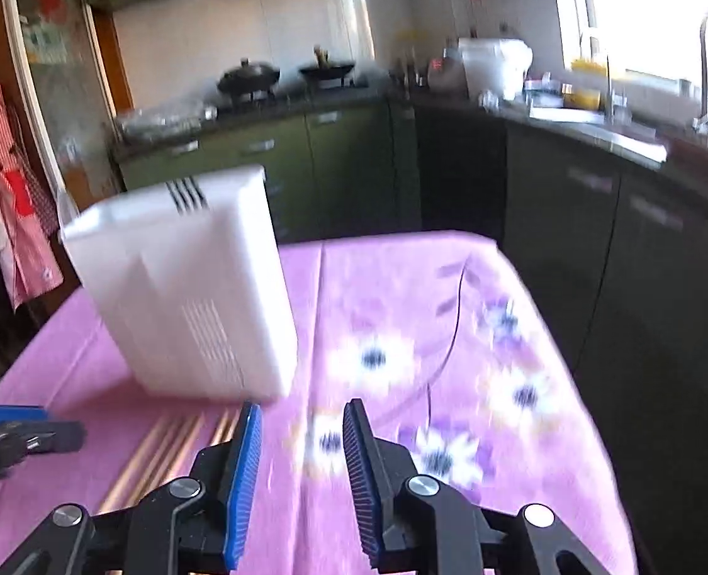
depth of the spot at pixel (339, 526): 192 mm
distance camera to the spot at pixel (323, 300): 389 mm
the spot at pixel (91, 188) distance to camera: 1220 mm
Euclidean distance the spot at pixel (44, 177) to the spot at pixel (279, 570): 1315 mm
distance from camera to the spot at pixel (464, 258): 433 mm
Euclidean the spot at pixel (323, 300)–the spot at pixel (211, 140): 1476 mm
additional distance the spot at pixel (211, 140) beyond the spot at pixel (279, 570): 1394 mm
Euclidean the spot at pixel (464, 258)–the spot at pixel (339, 526): 323 mm
